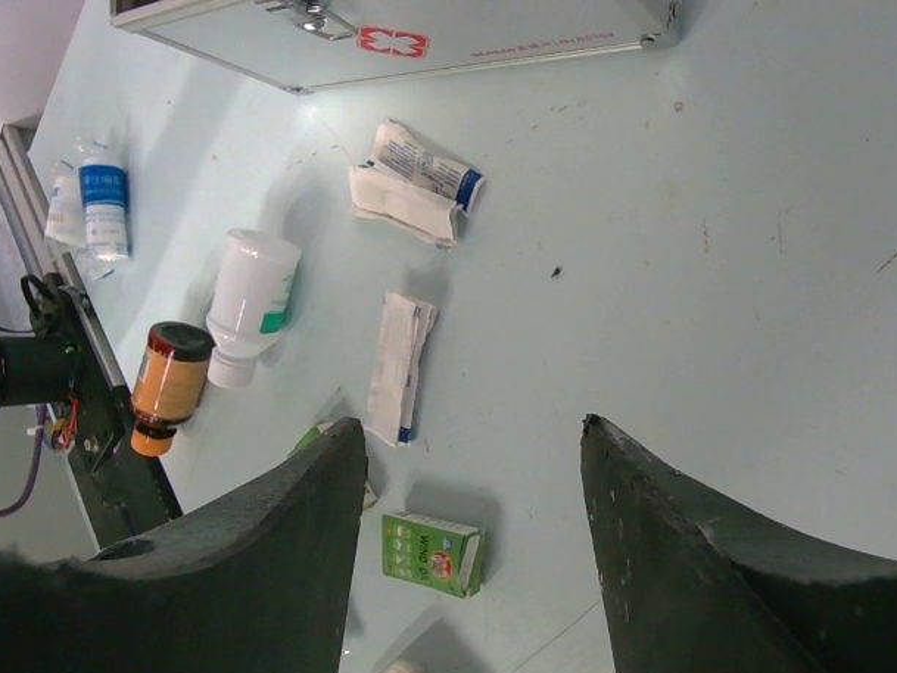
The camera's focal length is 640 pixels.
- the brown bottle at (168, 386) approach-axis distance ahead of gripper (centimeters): 19
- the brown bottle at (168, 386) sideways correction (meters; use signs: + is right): -0.22
